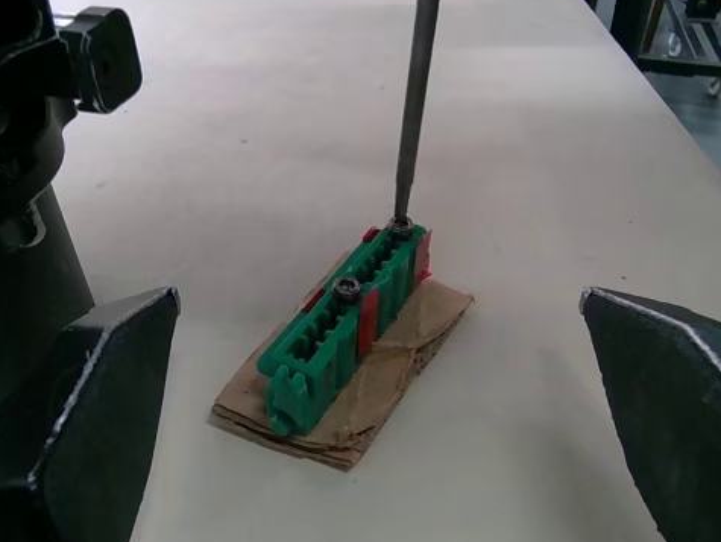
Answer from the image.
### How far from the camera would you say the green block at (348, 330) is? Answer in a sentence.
The green block at (348, 330) appears at a camera distance of 10.1 centimeters.

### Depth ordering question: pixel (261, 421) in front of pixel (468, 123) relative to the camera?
Yes.

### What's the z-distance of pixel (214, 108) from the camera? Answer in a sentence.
Looking through the camera, pixel (214, 108) is about 20.0 centimeters away.

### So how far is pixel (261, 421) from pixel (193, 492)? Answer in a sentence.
Going straight from pixel (261, 421) to pixel (193, 492) covers 1.6 centimeters.

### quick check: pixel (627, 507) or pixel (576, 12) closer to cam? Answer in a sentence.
Of pixel (627, 507) and pixel (576, 12), the lower depth value goes to pixel (627, 507).

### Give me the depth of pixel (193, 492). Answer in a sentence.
Seen from the camera, pixel (193, 492) lies at a depth of 9.4 centimeters.

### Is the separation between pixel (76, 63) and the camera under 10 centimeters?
Yes.

